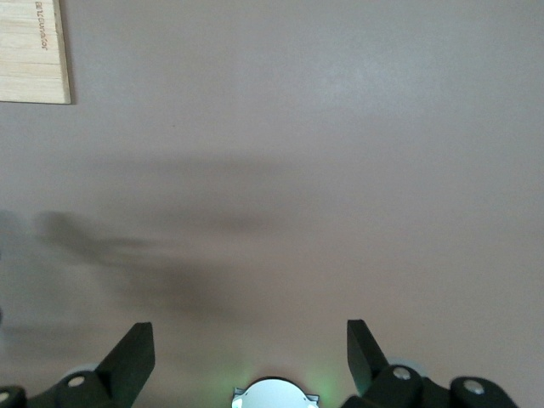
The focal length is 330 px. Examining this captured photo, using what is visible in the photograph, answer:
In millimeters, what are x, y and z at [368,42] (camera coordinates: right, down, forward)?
(148, -256, 511)

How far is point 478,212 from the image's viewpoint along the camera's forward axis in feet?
1.860

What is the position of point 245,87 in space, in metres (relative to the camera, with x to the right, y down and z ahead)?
(-0.048, -0.196, 0.544)

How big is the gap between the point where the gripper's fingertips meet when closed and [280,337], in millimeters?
540

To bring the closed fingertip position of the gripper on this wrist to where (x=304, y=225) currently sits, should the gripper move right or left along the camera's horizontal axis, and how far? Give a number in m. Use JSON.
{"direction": "right", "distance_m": 0.066}

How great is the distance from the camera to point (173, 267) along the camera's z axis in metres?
0.640

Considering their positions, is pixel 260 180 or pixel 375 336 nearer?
pixel 260 180

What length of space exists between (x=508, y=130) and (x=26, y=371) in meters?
1.084

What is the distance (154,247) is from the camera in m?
0.633

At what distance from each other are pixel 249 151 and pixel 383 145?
0.747ft

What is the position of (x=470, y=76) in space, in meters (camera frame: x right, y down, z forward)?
(0.309, -0.203, 0.512)

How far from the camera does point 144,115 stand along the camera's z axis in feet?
1.869

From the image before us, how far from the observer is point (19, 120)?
588 millimetres

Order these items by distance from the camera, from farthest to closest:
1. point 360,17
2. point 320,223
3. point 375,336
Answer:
point 375,336
point 320,223
point 360,17

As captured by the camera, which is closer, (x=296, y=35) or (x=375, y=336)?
(x=296, y=35)

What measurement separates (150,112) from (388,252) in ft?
1.603

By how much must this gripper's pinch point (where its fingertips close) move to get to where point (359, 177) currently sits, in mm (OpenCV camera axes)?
(157, -108, 404)

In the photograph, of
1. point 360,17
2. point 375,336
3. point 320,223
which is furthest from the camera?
point 375,336

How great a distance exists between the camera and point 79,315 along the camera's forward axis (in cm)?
68.6

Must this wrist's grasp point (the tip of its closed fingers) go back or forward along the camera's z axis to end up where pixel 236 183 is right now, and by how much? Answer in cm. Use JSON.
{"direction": "forward", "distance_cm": 42.4}

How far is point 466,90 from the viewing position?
518 millimetres

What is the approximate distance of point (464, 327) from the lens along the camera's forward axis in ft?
2.051

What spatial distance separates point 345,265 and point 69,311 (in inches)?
22.81

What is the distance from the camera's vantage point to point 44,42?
21.30 inches

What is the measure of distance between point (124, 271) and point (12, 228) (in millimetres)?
237

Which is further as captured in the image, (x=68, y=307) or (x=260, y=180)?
(x=68, y=307)

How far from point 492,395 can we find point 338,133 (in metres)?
0.494
